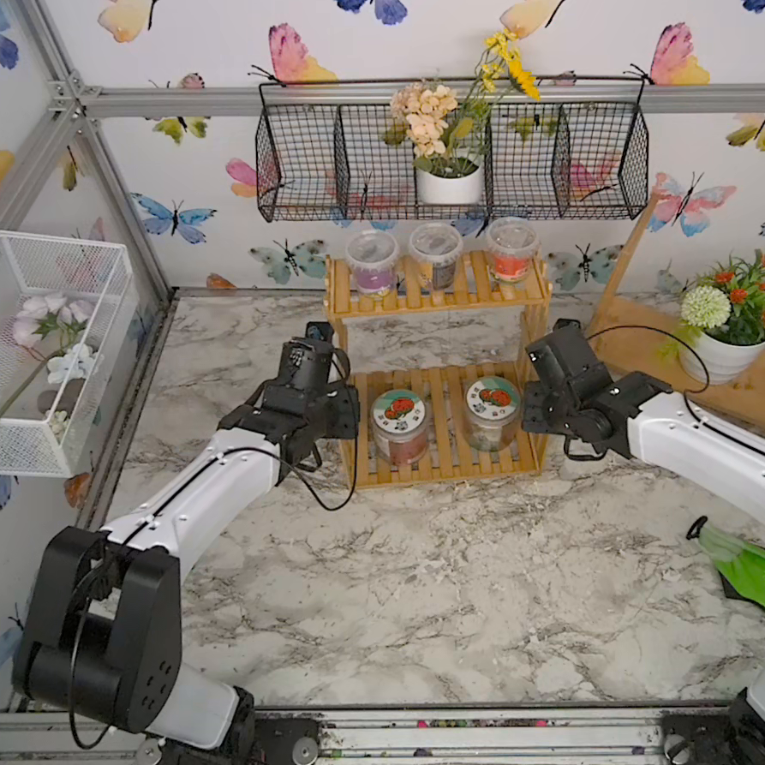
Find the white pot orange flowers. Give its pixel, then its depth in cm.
(729, 323), 91.4 cm
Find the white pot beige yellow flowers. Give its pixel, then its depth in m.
(445, 125), 0.838 m
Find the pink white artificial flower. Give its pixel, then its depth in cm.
(44, 324), 75.2 cm
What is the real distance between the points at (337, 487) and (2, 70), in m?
0.716
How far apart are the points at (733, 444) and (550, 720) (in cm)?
44.8
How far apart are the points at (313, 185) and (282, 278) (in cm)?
27.1
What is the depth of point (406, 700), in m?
0.792
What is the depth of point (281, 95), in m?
0.953
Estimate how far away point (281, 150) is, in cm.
100.3
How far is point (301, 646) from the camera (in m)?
0.835
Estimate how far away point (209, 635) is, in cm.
84.1
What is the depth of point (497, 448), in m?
0.989
